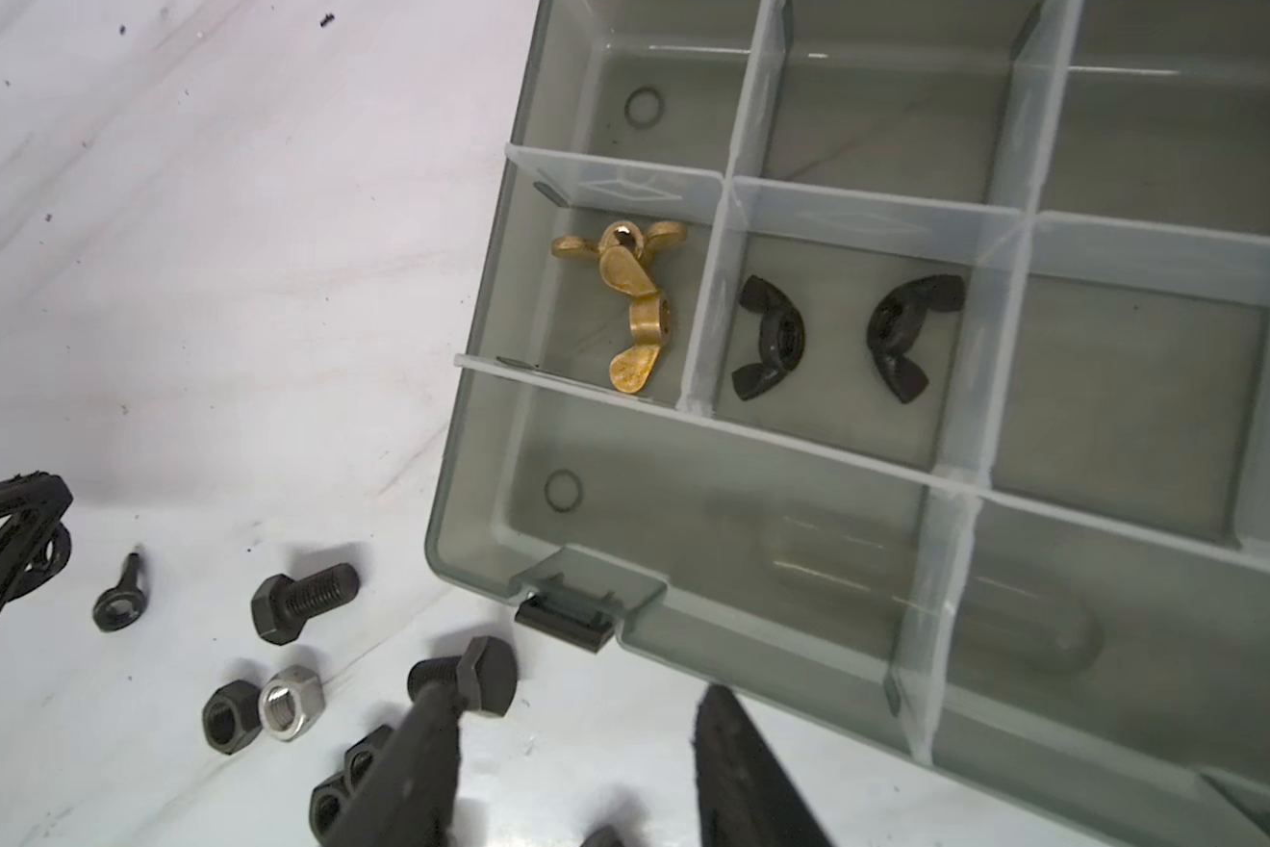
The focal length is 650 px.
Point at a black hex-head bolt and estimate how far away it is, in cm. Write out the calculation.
Pixel: (305, 601)
Edges: (255, 627), (347, 563)
Size in pixels = √((347 - 255)² + (627 - 563)²) = 112 px
Real size ≈ 4.4 cm
Distance = focal length × real size / size in pixels = 650 × 4.4 / 112 = 25.5 cm
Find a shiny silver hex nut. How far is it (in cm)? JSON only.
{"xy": [291, 703], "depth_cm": 28.2}
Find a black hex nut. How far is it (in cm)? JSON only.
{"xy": [230, 716], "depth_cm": 28.7}
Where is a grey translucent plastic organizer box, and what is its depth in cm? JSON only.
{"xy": [468, 456], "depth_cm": 22.2}
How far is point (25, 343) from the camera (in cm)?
36.7
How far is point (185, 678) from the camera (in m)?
0.31
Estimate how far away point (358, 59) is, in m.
0.30
